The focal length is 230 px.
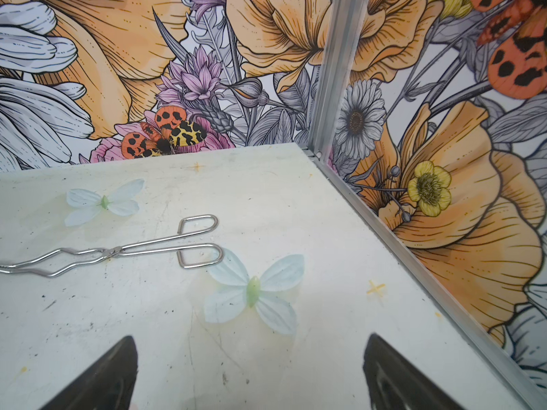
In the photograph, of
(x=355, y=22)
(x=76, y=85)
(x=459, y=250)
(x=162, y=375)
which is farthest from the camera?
(x=355, y=22)

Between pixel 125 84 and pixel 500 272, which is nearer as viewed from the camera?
pixel 500 272

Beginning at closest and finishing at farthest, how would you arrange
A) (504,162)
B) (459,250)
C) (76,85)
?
1. (504,162)
2. (459,250)
3. (76,85)

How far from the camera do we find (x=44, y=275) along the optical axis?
205 millimetres

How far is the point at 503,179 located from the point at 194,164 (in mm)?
383

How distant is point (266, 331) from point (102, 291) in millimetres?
161

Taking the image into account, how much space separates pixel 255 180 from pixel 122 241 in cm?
20.1

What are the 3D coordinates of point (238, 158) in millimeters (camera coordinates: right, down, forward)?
(-64, -78, 414)

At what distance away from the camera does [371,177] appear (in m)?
0.406

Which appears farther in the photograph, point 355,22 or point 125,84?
point 355,22

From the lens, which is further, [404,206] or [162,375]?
[404,206]

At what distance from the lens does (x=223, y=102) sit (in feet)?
1.356

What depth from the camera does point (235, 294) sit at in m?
0.217

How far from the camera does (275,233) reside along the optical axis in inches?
11.15

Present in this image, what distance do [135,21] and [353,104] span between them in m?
0.354

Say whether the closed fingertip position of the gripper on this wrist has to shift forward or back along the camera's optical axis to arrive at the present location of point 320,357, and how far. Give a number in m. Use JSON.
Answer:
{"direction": "forward", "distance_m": 0.093}

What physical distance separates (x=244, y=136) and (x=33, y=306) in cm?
38.8

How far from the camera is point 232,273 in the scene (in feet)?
0.765

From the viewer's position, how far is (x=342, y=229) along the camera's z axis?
0.299m

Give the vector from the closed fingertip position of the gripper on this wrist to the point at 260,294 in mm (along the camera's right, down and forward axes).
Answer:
(-3, 27, 128)

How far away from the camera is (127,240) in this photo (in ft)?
0.825

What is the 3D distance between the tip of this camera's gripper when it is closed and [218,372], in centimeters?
10.5

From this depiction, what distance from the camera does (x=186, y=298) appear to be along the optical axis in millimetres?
208

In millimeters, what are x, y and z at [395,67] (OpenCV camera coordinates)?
(163, -174, 341)

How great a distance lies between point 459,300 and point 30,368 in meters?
0.429

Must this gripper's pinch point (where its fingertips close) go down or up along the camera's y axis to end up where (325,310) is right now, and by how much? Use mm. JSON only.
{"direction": "down", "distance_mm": 37}

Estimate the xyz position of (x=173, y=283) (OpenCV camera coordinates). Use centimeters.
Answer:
(-10.1, 7.3, 21.7)
